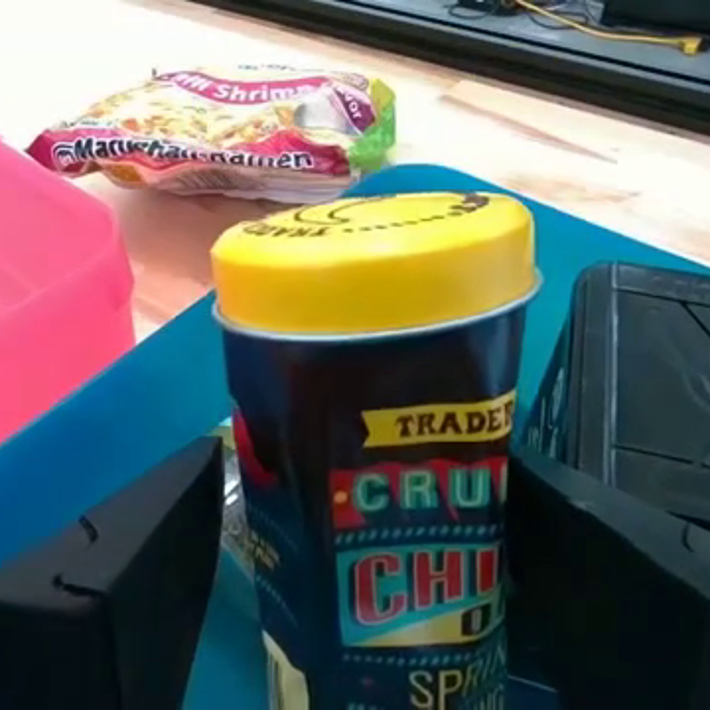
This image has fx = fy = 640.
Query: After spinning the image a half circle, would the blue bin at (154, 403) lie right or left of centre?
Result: Right
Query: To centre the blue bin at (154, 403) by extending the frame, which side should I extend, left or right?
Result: Left
